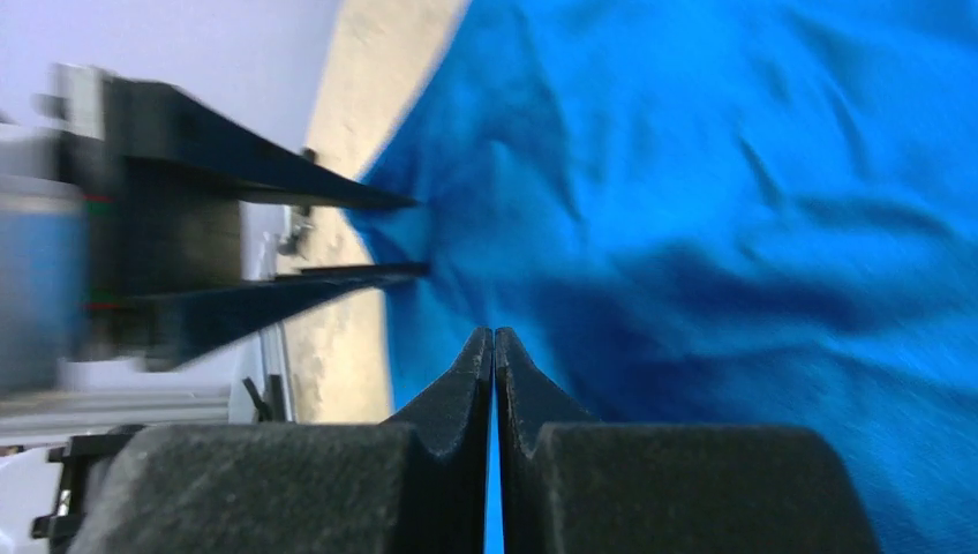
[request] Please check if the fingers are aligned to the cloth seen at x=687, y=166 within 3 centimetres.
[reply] no
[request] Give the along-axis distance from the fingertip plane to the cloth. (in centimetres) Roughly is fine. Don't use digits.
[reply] two centimetres
